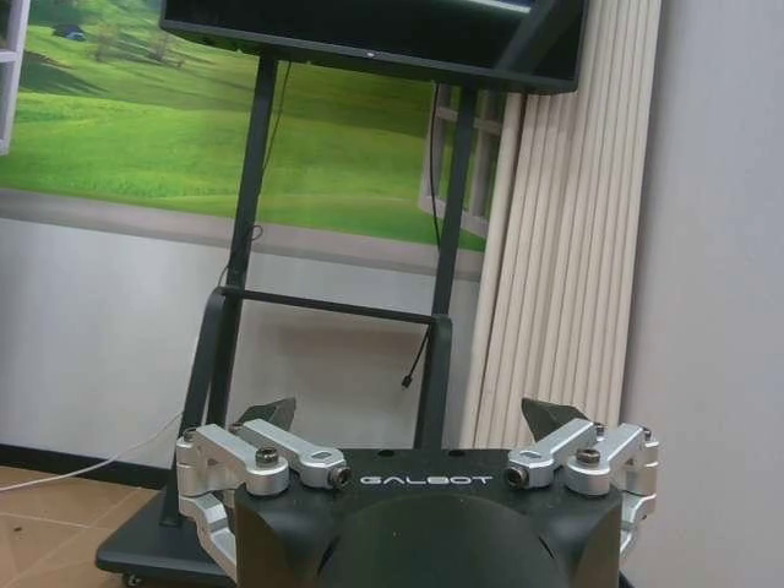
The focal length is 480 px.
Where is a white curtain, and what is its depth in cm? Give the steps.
Location: (559, 221)
Edges: (509, 216), (636, 232)
Size in pixels = sqrt((636 - 509)^2 + (232 - 216)^2) = 128 px
Actual size ≈ 32.1 cm
Distance from the camera = focal length * actual size / size in pixels = 480 * 32.1 / 128 = 120.4 cm
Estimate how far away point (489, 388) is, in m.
1.176
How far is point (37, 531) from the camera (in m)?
1.046
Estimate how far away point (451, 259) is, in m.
1.201
